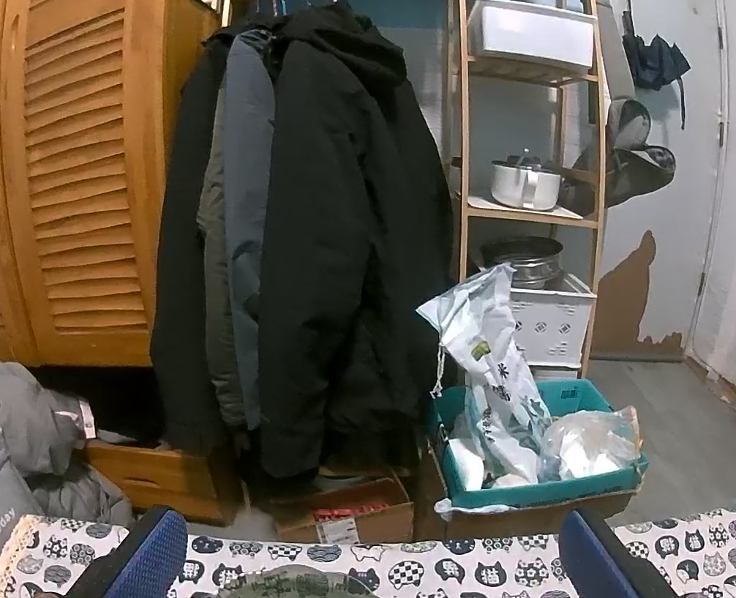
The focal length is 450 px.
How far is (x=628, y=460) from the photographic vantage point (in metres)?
0.618

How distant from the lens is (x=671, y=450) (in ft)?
3.822

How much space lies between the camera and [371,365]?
0.746 metres

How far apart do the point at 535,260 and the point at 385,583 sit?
2.460 feet

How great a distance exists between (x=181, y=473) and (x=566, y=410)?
0.830m

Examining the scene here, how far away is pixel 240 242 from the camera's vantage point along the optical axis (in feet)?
2.027

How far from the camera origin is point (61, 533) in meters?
0.435

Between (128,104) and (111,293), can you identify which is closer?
(128,104)

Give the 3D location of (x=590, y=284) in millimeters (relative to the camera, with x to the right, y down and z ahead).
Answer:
(463, -45, 860)

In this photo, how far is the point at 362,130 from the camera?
0.657 meters

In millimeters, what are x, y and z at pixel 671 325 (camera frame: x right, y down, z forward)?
(1377, 60, 1704)

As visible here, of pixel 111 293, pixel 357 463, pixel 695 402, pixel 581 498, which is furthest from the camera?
pixel 695 402

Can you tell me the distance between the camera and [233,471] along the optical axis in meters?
0.939

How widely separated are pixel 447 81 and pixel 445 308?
69.1cm

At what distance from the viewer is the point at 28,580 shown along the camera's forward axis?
0.357 meters

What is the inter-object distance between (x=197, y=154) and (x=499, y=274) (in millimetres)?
521

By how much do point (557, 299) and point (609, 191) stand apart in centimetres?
29.7

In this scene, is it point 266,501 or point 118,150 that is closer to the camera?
point 118,150

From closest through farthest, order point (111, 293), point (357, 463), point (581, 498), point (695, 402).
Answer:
point (581, 498)
point (111, 293)
point (357, 463)
point (695, 402)

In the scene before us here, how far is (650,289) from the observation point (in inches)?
65.19

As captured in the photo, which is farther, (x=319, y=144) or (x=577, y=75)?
(x=577, y=75)

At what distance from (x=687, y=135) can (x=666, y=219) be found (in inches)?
15.44

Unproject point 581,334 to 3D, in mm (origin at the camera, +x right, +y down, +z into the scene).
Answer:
(442, 60, 858)
